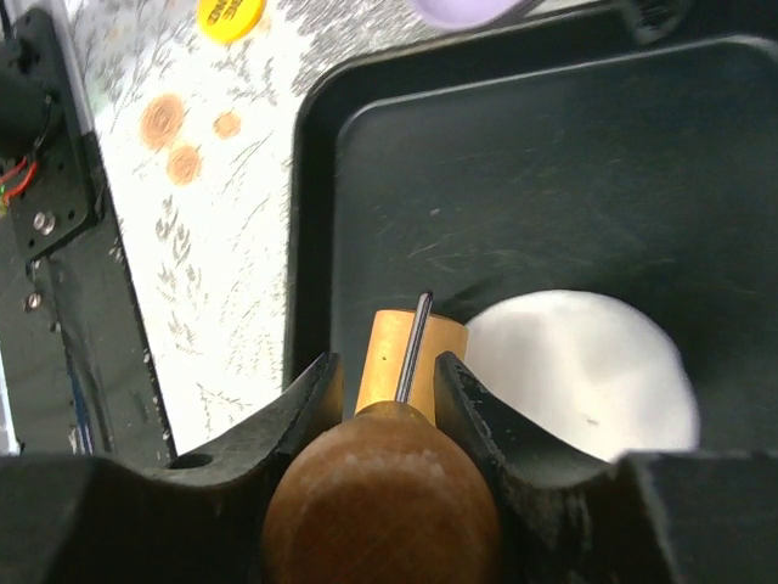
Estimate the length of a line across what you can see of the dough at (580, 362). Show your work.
True size ≈ 9.5 cm
Edges: (494, 306), (698, 439)
Size in the image = √((698 - 494)² + (439 - 306)²) = 244 px
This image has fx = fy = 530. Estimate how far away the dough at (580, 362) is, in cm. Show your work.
Depth = focal length · true size / size in the image = 530 · 9.5 / 244 = 20.6 cm
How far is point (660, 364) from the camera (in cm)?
20.3
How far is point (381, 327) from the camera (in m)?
0.216
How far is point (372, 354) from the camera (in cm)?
21.5
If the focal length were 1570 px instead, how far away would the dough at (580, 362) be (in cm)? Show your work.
Depth = focal length · true size / size in the image = 1570 · 9.5 / 244 = 61.1 cm
